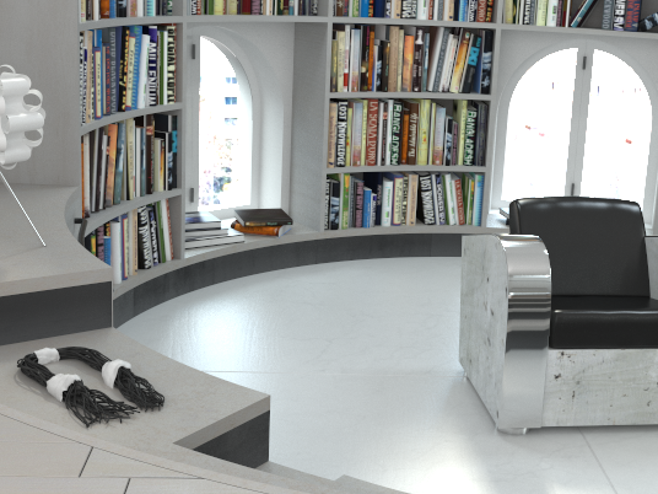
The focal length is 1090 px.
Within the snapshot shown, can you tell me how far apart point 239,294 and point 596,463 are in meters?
2.16

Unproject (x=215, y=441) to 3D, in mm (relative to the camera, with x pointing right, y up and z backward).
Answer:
(-257, -443, -2512)

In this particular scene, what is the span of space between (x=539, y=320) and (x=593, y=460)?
1.61ft

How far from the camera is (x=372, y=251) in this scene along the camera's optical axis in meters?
5.89

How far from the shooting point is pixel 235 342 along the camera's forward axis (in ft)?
14.9

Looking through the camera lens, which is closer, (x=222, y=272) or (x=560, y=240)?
(x=560, y=240)

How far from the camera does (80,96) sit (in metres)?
4.04

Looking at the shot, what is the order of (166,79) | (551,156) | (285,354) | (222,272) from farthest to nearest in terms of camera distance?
(551,156) > (222,272) > (166,79) > (285,354)

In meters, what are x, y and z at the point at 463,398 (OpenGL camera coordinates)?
(0.50, -0.56, -4.03)

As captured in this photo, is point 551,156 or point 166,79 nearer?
point 166,79

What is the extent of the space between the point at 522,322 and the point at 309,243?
7.36ft

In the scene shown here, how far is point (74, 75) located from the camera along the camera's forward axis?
3991mm

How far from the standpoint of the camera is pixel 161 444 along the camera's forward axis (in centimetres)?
238

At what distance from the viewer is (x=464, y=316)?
13.8 feet

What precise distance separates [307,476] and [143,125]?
2524 millimetres

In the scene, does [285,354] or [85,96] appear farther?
[285,354]

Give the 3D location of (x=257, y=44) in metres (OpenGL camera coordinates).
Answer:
(-0.37, 1.04, -5.65)

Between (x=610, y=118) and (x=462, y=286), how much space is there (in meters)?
27.8

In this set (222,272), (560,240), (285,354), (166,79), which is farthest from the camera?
(222,272)

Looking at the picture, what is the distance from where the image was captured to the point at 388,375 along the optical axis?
4241mm

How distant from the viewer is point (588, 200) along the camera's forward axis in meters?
4.17

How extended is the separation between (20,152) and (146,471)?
4.86 feet

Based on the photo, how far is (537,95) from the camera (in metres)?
30.3
